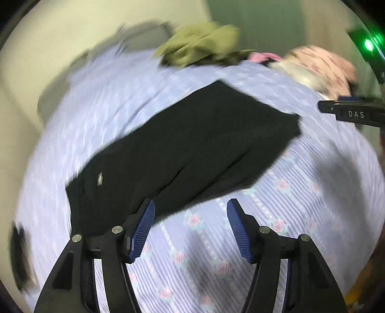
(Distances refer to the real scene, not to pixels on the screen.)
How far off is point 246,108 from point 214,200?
0.226m

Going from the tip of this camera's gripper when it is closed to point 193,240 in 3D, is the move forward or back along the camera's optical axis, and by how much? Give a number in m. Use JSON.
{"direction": "forward", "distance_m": 0.066}

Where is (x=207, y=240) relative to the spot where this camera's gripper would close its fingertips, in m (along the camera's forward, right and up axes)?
(0.061, 0.024, -0.076)

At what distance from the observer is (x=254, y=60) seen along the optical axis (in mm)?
538

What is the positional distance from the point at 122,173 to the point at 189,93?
29.3 centimetres

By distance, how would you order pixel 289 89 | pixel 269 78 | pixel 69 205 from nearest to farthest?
1. pixel 69 205
2. pixel 289 89
3. pixel 269 78

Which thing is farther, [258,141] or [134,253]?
[258,141]

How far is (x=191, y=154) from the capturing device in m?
0.267

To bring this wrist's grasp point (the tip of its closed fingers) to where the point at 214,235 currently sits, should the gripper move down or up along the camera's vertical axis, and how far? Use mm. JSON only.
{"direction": "down", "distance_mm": 70}

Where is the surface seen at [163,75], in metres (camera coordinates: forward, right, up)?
(0.553, -0.116, 0.380)

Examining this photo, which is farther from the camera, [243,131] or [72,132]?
[72,132]

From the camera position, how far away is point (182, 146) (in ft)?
0.927

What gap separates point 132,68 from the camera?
2.827 ft

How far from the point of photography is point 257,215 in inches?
7.61

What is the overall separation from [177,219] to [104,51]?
1.730m

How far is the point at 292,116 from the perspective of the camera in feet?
0.877

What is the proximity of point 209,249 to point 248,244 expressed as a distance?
0.465ft

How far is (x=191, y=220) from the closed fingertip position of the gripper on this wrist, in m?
0.099

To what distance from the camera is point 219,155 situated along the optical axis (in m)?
0.251

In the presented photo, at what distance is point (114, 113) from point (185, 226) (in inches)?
17.77

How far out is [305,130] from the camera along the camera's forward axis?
24.8 centimetres

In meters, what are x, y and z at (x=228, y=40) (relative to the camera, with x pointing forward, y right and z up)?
(0.424, 0.149, 0.489)

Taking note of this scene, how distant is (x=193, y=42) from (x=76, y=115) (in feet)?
2.321

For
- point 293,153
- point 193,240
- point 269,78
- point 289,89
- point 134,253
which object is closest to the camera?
point 134,253

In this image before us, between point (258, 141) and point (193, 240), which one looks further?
point (258, 141)

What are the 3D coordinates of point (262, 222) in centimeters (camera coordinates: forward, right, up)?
(18.5, 10.5, -8.6)

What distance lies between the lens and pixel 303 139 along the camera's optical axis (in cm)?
23.9
